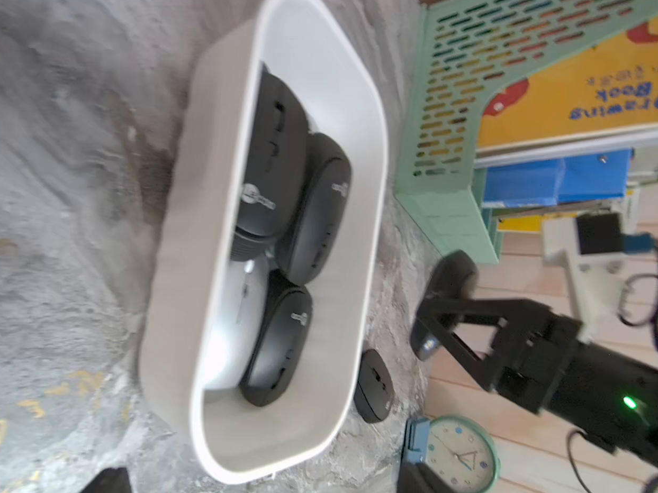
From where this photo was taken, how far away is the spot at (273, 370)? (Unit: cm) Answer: Roughly 24.4 cm.
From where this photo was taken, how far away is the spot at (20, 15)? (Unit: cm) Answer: Roughly 13.2 cm.
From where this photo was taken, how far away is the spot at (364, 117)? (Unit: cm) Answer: Roughly 27.6 cm.
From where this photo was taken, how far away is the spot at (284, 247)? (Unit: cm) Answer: Roughly 23.4 cm.
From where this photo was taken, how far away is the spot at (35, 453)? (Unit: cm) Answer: Roughly 13.4 cm.
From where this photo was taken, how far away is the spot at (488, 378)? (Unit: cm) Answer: Roughly 27.2 cm.
